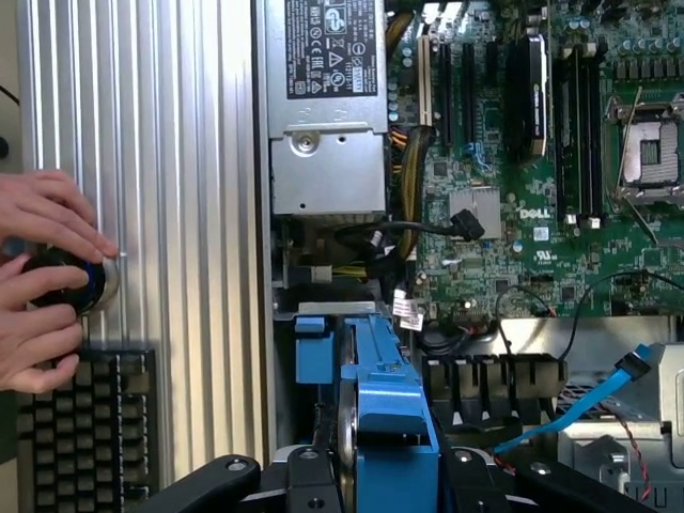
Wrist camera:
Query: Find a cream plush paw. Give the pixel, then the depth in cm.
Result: I can't answer that: there isn't a cream plush paw in the photo.
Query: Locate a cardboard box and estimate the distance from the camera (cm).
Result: I can't tell, because I don't see any cardboard box.
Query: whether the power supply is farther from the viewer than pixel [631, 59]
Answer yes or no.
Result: no
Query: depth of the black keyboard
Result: 38.1 cm
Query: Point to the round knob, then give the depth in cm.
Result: [71, 284], 35.6 cm
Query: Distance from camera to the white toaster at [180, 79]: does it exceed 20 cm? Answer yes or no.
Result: There isn't a white toaster in this view.
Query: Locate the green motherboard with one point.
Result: [513, 235]
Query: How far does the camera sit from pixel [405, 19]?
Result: 31.0 cm
